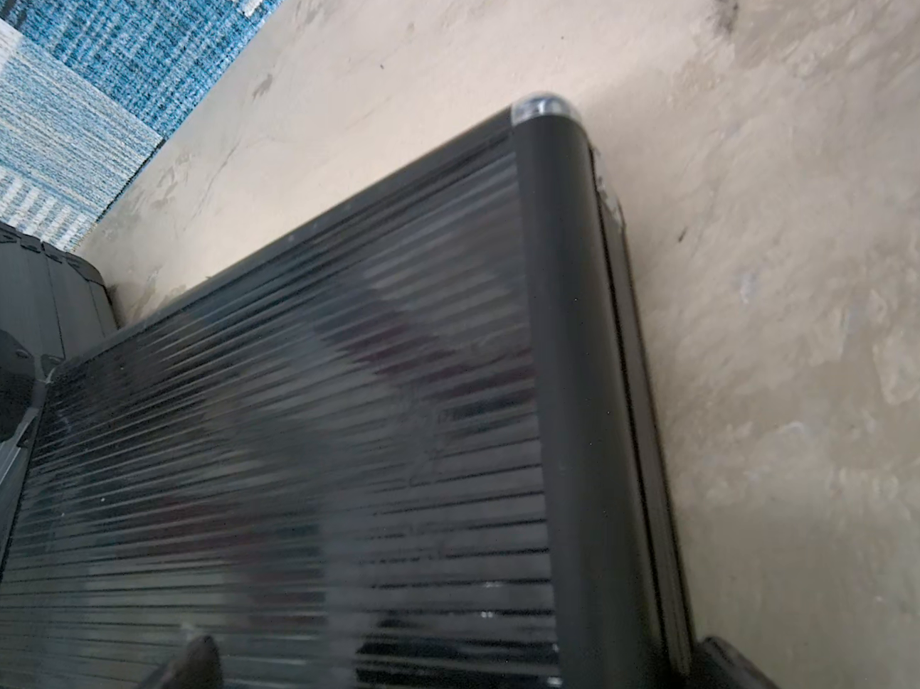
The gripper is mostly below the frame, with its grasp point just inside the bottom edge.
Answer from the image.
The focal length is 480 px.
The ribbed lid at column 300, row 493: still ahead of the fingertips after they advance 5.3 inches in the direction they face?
Nope
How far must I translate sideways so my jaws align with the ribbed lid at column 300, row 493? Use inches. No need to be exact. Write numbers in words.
Two inches to the left
